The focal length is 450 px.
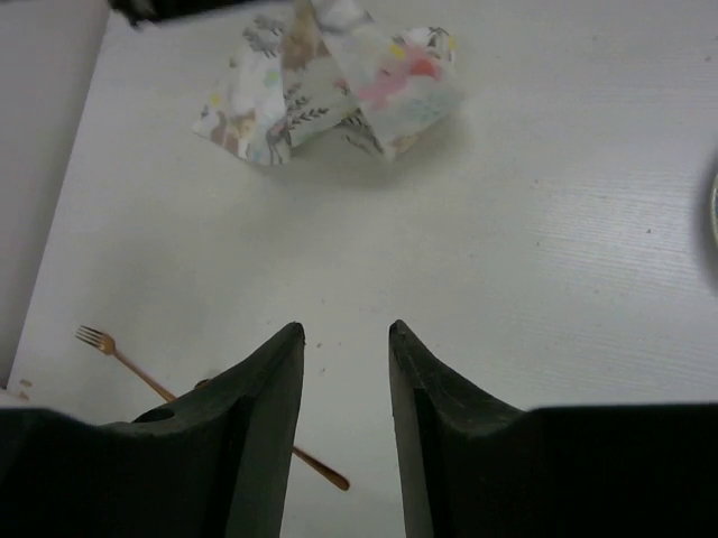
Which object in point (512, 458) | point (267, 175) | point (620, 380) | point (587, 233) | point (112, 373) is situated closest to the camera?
point (512, 458)

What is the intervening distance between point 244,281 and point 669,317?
1.389 ft

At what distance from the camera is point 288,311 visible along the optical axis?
1.625 ft

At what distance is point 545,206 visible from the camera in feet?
1.308

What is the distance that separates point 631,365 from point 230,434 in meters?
0.374

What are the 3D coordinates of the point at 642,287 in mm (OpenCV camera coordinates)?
(230, 12, 359)

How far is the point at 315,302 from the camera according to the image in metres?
0.482

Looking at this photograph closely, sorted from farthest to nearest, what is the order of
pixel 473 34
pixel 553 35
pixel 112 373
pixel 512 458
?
pixel 112 373 > pixel 473 34 > pixel 553 35 > pixel 512 458

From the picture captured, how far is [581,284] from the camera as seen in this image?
378 millimetres

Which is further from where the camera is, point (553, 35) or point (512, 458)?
point (553, 35)

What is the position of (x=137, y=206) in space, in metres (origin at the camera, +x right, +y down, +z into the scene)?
(-0.317, -0.093, 0.624)

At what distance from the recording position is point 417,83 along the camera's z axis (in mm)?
376

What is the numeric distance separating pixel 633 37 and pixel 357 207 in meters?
0.296

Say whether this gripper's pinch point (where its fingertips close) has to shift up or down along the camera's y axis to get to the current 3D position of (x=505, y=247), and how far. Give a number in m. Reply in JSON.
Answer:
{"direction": "up", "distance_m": 0.042}

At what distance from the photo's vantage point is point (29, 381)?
668 mm

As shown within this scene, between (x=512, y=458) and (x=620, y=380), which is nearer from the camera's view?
(x=512, y=458)

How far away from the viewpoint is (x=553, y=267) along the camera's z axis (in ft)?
1.275

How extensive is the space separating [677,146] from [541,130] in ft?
0.357

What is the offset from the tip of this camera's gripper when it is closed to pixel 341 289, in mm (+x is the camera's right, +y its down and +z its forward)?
(-15, -1, 321)

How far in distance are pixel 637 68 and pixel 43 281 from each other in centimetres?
82.8

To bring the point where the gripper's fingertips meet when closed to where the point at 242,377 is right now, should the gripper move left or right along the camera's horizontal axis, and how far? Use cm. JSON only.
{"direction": "left", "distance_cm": 2.0}

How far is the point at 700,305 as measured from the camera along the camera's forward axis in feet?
1.121

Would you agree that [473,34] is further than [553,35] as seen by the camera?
Yes

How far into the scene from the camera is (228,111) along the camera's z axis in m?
0.570

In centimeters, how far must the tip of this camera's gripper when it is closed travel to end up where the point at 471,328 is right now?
28.4

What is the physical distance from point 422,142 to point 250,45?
0.270m

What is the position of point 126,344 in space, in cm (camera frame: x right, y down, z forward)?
(-31.7, 9.8, 59.4)
